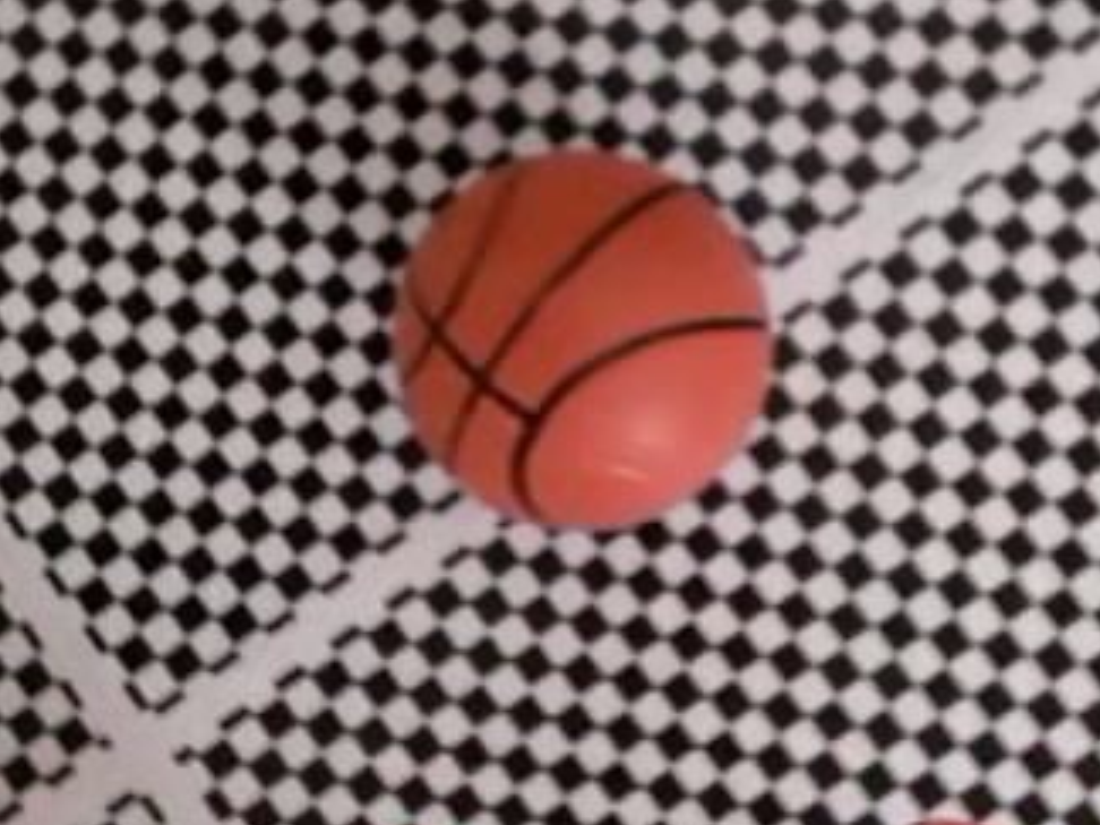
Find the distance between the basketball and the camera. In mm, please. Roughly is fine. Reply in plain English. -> Close to 170 millimetres.
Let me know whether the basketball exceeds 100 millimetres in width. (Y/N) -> N.
